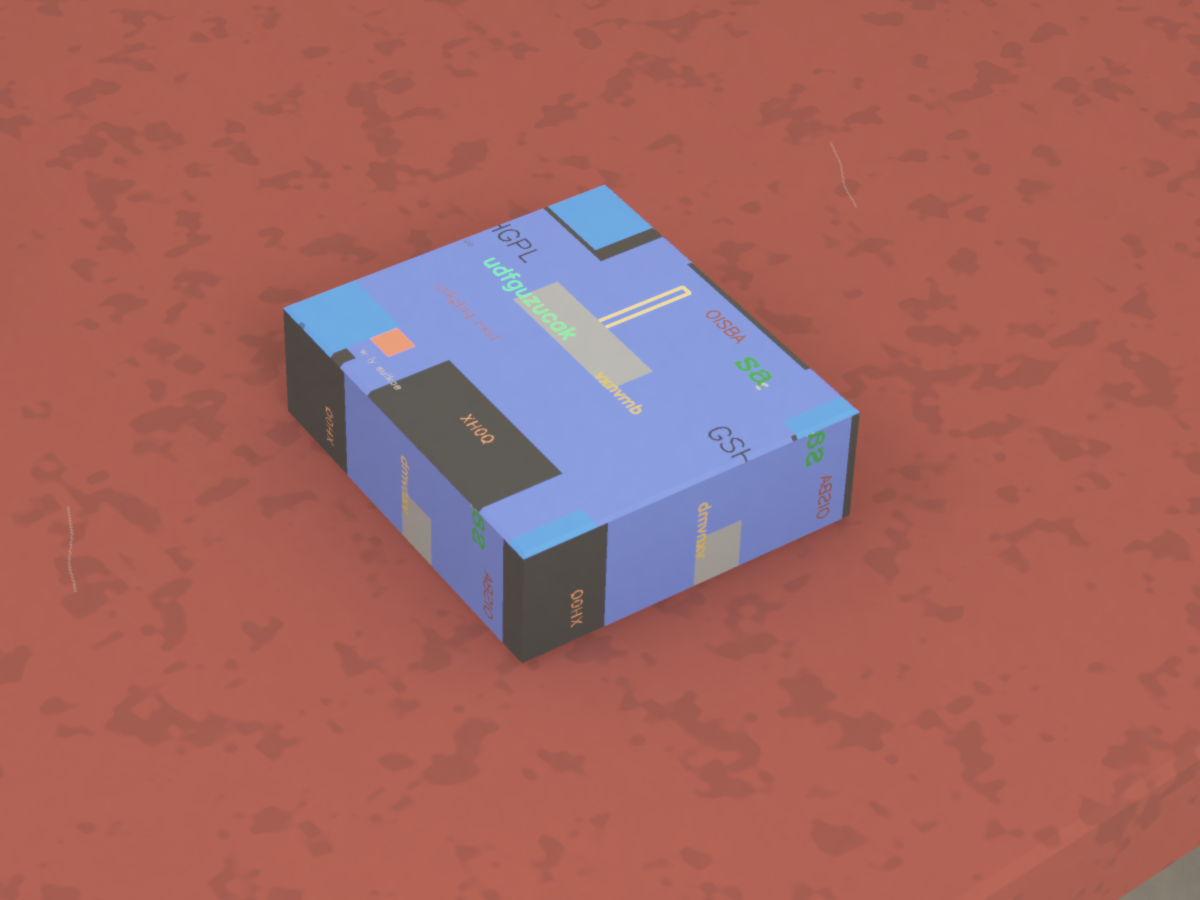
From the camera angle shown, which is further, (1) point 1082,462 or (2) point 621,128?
(2) point 621,128

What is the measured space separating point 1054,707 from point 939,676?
2.2cm

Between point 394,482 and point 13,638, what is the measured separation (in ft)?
0.249

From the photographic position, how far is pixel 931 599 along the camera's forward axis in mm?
624

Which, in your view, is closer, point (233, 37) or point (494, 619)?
point (494, 619)

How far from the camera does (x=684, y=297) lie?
2.122 ft

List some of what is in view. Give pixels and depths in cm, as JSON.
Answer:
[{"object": "box", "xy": [568, 418], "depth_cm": 61.9}]

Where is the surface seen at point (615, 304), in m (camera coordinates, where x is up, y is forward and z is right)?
(0.028, 0.645, 0.003)

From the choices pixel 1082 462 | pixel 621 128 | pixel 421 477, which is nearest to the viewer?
pixel 421 477

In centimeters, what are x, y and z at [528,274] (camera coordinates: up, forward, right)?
(3.4, 65.1, -1.4)

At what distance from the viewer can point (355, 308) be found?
64.2cm

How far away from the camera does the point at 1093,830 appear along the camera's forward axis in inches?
23.00

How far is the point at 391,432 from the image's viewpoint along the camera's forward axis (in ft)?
2.033

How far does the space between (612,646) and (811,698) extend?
3.8cm

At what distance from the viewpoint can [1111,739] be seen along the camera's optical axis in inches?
23.53

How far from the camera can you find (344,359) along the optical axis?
0.630m

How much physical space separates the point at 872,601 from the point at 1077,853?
0.066 meters

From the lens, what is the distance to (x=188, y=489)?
0.642m
